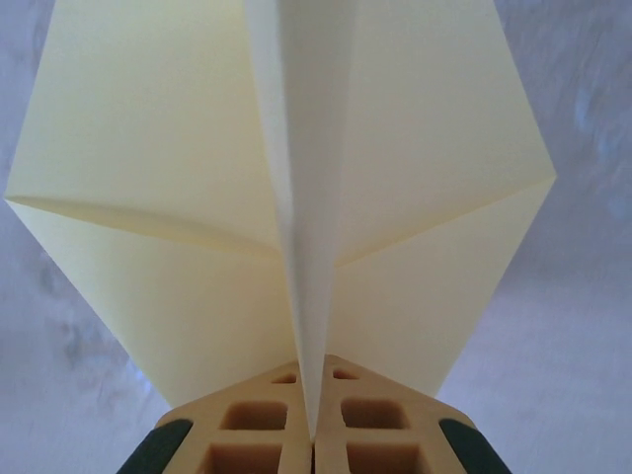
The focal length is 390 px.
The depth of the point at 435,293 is 8.7 centimetres.
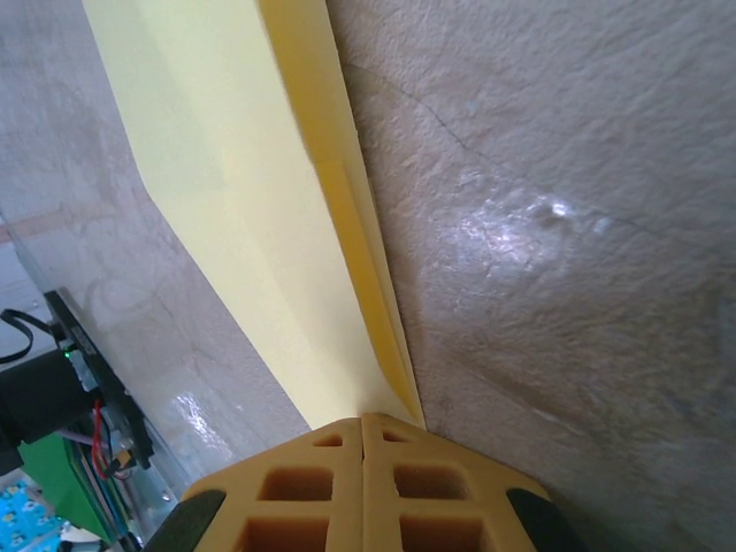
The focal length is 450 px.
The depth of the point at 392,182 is 6.4 centimetres.
